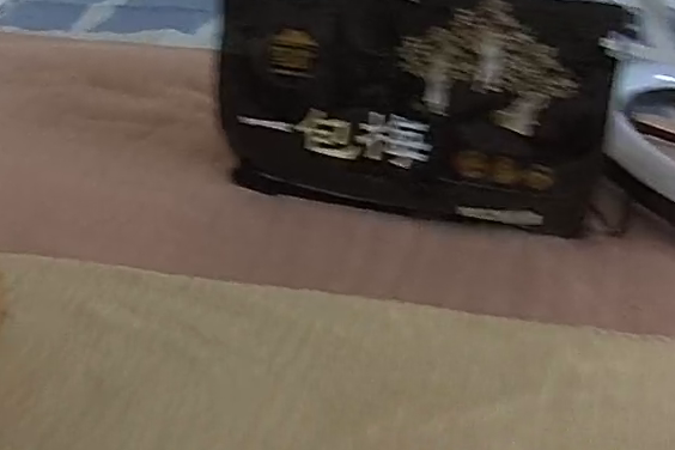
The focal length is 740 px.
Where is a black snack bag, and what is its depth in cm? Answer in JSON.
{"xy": [372, 87], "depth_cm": 41.6}
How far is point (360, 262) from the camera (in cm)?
42.0
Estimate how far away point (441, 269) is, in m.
0.41
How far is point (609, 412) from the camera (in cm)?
32.7
